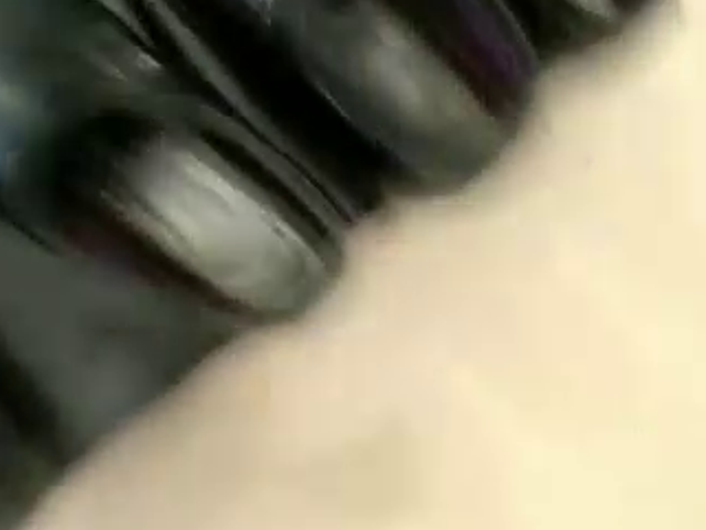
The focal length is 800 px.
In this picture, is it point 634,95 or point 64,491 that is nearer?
point 64,491

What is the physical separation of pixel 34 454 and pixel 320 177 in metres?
0.177

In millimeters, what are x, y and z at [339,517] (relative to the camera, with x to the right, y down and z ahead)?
(-9, 131, 404)

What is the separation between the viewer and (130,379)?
1.108 ft

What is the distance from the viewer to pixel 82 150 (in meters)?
0.328

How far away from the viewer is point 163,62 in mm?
337

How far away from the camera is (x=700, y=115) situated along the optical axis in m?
0.452

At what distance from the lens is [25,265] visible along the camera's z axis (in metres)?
0.325

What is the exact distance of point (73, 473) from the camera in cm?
39.4

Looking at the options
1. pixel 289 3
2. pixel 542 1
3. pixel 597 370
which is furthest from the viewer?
pixel 597 370

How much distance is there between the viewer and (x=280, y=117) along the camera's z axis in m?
0.344

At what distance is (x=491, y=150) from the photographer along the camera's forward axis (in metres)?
0.277

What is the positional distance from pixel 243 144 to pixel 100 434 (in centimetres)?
14.1

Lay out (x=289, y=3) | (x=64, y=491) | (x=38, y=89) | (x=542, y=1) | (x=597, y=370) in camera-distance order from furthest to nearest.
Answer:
(x=597, y=370) → (x=64, y=491) → (x=38, y=89) → (x=542, y=1) → (x=289, y=3)

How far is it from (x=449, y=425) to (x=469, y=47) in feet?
0.707

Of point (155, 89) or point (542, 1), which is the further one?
point (155, 89)

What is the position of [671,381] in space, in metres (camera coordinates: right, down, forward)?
(0.182, 0.066, 0.429)

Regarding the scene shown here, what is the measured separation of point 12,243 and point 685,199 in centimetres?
36.4

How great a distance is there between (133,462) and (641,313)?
0.956 ft

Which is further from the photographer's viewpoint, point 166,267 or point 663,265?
point 663,265

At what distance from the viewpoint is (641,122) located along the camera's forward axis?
17.62 inches

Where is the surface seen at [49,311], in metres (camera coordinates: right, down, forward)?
(-0.132, 0.017, 0.329)

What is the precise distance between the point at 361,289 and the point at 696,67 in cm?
25.1
